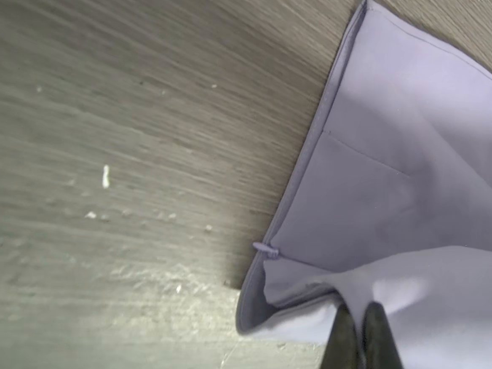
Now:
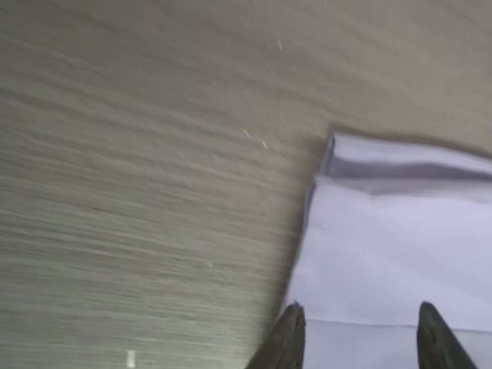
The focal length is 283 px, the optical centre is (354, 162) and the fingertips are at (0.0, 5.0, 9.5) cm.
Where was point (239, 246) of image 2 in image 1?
[252, 76]
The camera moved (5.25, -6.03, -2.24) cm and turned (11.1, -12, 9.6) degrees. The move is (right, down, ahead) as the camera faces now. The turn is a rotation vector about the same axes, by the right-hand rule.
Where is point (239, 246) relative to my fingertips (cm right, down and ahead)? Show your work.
Same point in image 1: (252, 76)
Lens distortion: small, but non-square pixels can throw off triangulation
Estimated depth ≈ 19.5 cm
Right of the camera ≈ -7.9 cm
Down from the camera ≈ 5.5 cm
Offset = (right, down, depth) − fingertips = (-7.9, 5.5, 19.5) − (0.0, 5.0, 9.5) = (-7.9, 0.5, 10.0) cm
Between the fingers? no
